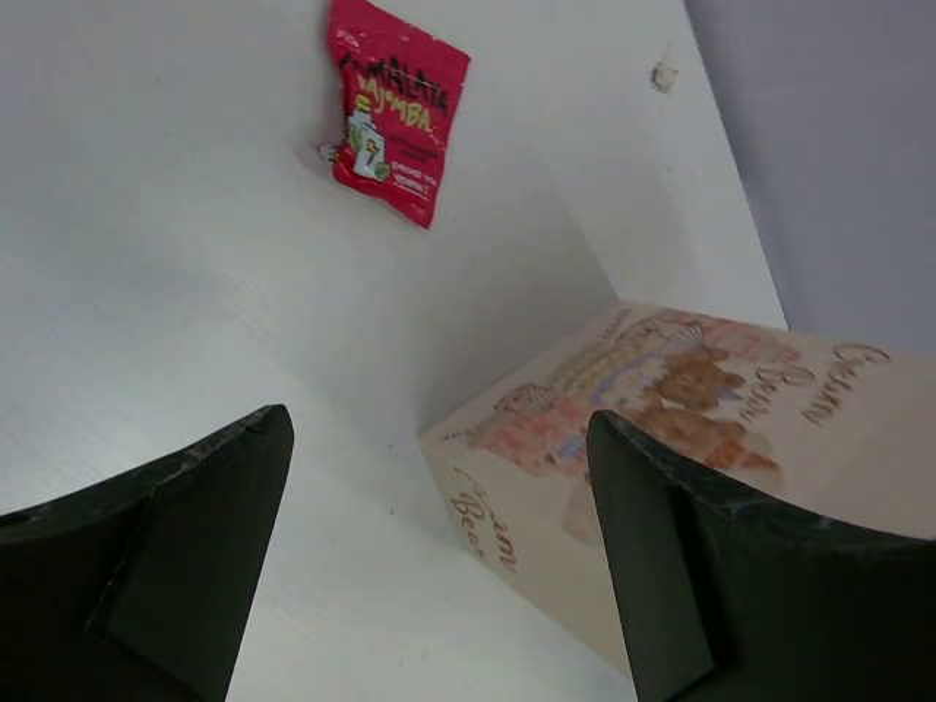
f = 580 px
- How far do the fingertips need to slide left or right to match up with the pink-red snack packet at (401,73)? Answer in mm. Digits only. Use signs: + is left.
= 28
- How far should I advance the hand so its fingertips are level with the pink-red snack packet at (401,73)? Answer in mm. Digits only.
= 243
